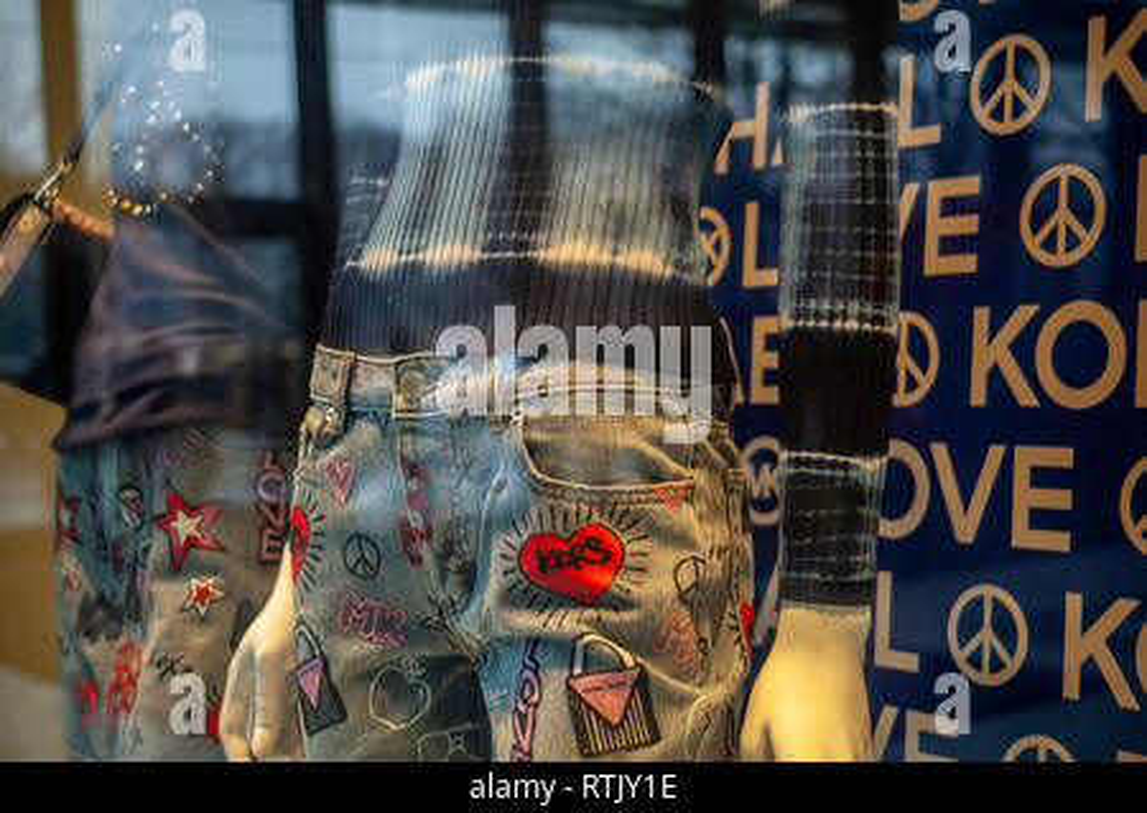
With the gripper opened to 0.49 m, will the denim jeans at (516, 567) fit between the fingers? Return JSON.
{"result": true}
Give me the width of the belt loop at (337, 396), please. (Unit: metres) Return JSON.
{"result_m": 0.01}
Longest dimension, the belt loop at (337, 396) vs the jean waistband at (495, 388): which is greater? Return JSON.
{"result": "jean waistband"}
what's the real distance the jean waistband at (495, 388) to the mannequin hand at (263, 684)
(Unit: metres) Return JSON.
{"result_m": 0.36}
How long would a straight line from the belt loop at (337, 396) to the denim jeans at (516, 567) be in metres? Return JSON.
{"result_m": 0.21}
